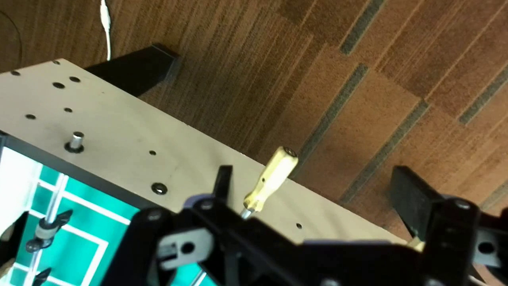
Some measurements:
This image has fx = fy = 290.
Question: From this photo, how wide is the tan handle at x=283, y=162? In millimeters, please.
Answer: Roughly 36 mm.

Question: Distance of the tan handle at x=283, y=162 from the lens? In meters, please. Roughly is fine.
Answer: Somewhere near 0.44 m.

